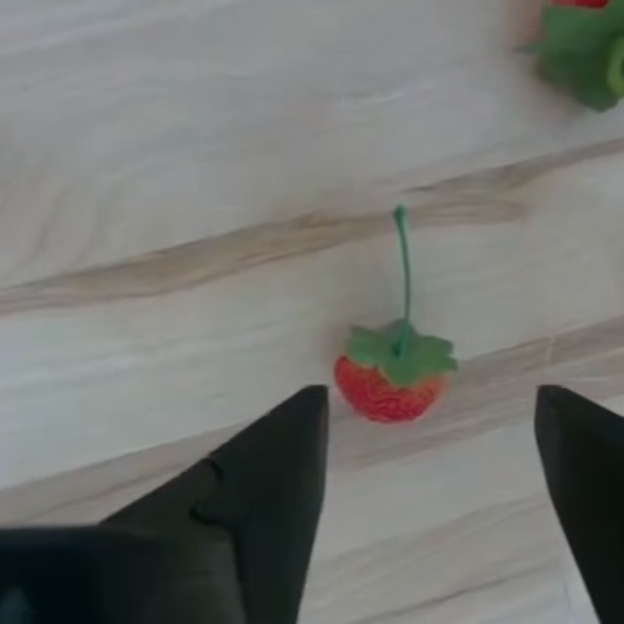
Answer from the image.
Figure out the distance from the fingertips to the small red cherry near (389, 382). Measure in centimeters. 2.4 cm
